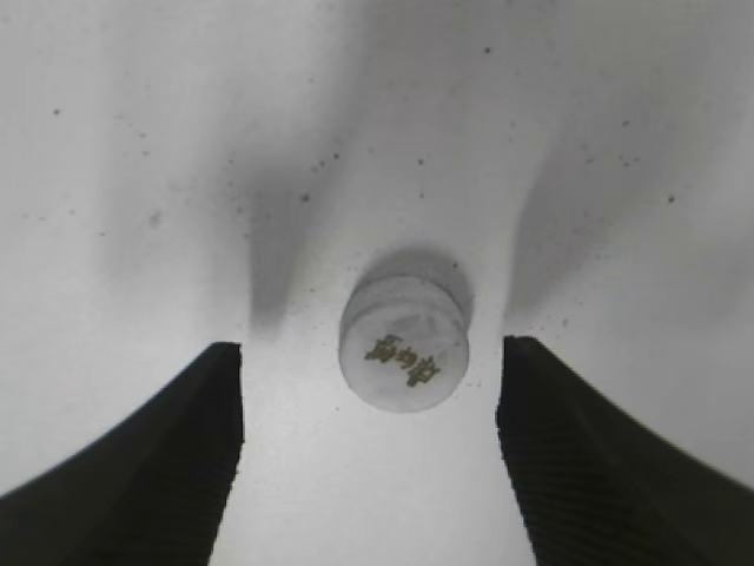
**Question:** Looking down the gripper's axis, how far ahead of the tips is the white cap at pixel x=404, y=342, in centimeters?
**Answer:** About 0.8 cm

